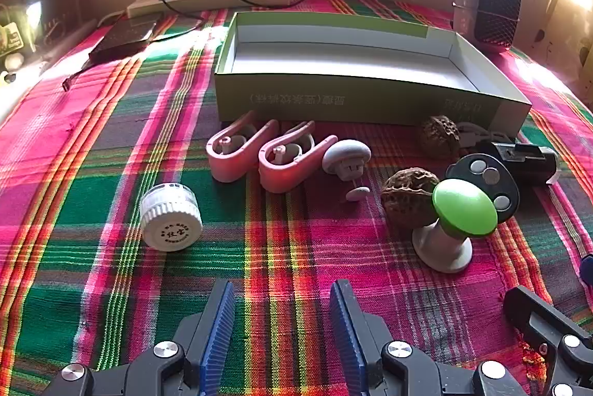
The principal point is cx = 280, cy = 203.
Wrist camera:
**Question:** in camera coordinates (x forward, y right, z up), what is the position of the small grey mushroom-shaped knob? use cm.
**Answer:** [15.4, 3.2, 2.4]

